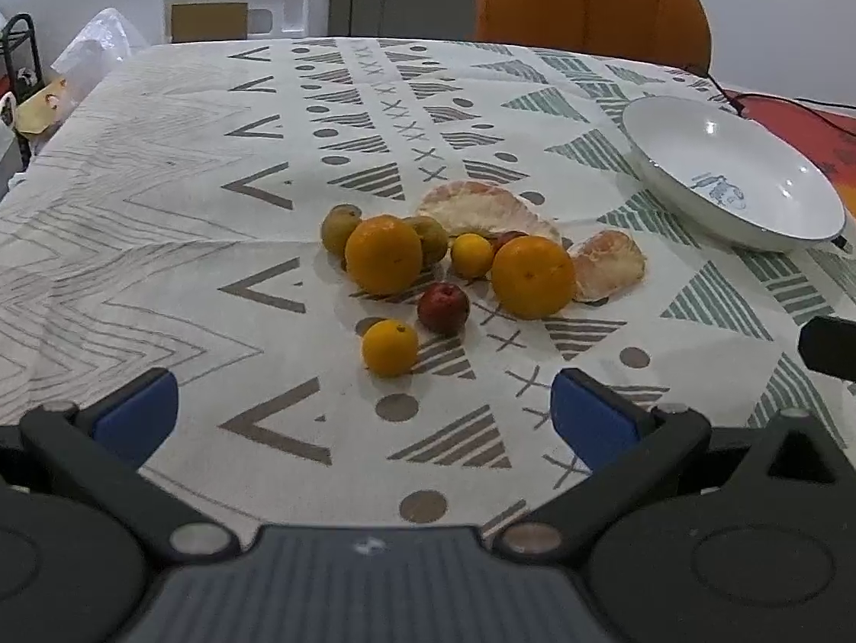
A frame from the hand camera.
Horizontal centring check: should the patterned cloth at (159, 236) move left or right, with the camera held still?
[A] right
[B] left
A
Going by the photo, to move the small yellow fruit at (392, 343) to where the white bowl at (718, 167) is, would you go right or left?
[A] right
[B] left
A
In the wrist camera image, does the patterned cloth at (159, 236) need to be moved right or left to be at the small orange at (532, 270)?
[A] right
[B] left
A
Compared with 4.1in, is the small orange at (532, 270) wider?
[A] No
[B] Yes
A
is a 2in opening between the fingers too small for the small yellow fruit at (392, 343)?
[A] Yes
[B] No
B
Toward the patterned cloth at (159, 236) in the image: is the small yellow fruit at (392, 343) moved up or down?
[A] up
[B] down
A
In image coordinates, must the white bowl at (718, 167) move up or down to reach the small orange at (532, 270)?
[A] down
[B] up
A
Imagine the robot picked up the small orange at (532, 270) and placed it at the white bowl at (718, 167). Would it have moved the object closer to the camera or farther from the camera?
[A] closer
[B] farther
B
